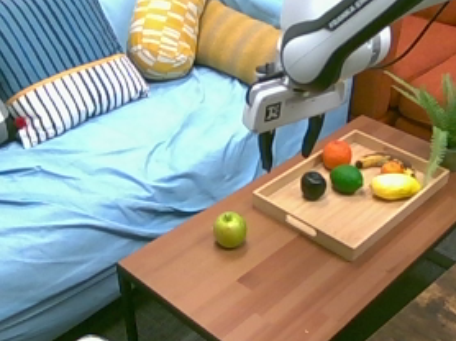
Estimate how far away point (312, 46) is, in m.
0.870
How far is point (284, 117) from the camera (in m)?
1.080
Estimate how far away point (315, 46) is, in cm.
86.7
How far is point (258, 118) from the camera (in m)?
1.045
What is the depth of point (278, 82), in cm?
104.8
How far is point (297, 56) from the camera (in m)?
0.886
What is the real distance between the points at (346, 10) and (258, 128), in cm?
28.6
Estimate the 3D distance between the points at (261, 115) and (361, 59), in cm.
19.6
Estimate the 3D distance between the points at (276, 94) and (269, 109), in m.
0.026
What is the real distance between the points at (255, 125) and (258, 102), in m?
0.041
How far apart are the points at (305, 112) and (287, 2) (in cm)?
20.0
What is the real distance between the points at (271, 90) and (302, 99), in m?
0.076
